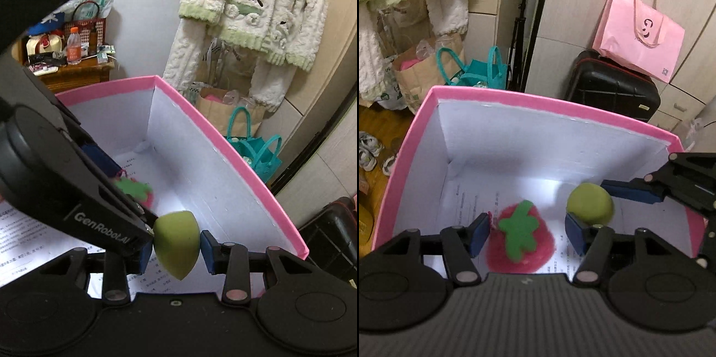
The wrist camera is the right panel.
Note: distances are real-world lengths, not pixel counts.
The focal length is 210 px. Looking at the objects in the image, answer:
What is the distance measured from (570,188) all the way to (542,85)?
0.82m

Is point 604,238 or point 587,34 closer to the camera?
point 604,238

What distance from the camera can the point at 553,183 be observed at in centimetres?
22.0

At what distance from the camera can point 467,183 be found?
196 mm

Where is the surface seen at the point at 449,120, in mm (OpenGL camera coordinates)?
(-66, 43, -140)

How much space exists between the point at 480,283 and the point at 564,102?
119 mm

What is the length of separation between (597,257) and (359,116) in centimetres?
144.9

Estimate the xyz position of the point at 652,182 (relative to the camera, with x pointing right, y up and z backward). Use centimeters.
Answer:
(8.6, -0.4, -13.6)

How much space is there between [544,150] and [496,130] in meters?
0.05

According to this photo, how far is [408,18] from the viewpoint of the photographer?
59.2 centimetres

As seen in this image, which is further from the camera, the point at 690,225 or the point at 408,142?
the point at 690,225

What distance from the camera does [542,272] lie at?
0.576 feet

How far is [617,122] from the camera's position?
0.15 m

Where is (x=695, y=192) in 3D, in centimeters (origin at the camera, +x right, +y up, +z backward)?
(10.5, -1.0, -10.5)

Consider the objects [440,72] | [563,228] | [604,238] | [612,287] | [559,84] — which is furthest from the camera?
[559,84]

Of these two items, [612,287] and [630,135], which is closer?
[612,287]

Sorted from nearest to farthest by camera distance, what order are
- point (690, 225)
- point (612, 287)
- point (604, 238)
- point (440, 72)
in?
1. point (612, 287)
2. point (604, 238)
3. point (690, 225)
4. point (440, 72)

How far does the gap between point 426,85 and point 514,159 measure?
0.70 m

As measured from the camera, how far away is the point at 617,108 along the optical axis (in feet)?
2.31

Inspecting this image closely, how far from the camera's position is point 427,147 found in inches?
4.76

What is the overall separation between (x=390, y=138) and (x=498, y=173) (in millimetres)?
1015

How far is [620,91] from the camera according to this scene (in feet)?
2.10

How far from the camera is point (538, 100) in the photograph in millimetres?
129
